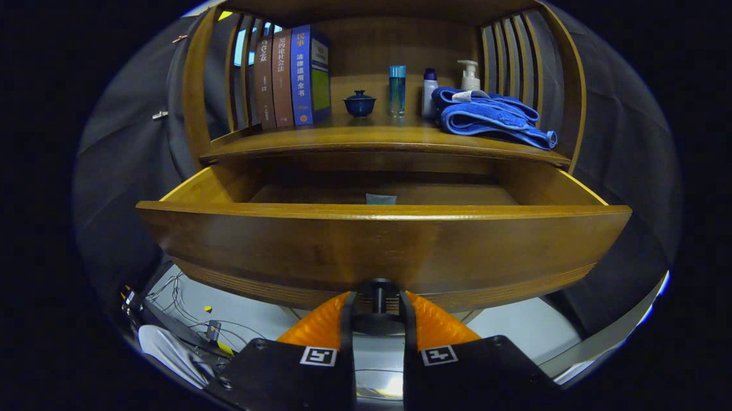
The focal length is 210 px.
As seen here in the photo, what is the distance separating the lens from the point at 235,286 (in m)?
0.16

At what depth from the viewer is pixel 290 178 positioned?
38.9 centimetres

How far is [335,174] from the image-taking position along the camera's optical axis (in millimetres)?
391

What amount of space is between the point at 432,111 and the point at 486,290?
0.41 metres

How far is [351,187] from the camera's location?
0.34m

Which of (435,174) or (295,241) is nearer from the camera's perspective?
(295,241)

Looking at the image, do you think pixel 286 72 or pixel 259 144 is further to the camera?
pixel 286 72

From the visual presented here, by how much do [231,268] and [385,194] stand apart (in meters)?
0.24

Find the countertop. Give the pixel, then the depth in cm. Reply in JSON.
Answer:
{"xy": [375, 136], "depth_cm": 24.2}

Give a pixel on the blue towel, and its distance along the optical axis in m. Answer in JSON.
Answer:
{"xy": [491, 116], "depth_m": 0.229}

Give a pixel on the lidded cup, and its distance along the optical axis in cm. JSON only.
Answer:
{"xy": [359, 103], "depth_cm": 39.8}

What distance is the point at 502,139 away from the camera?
24.6cm

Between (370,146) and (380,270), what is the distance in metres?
0.14

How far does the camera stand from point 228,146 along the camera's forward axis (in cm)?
26.8

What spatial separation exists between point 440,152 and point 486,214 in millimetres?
122

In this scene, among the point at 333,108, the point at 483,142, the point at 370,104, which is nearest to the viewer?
the point at 483,142

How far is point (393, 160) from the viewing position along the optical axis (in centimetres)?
38.6

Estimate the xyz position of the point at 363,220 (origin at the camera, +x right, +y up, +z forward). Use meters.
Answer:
(-0.001, -0.010, 0.117)

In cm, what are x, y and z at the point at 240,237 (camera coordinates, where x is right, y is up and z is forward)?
(-9.3, -2.6, 13.5)

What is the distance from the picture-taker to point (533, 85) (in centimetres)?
24.6
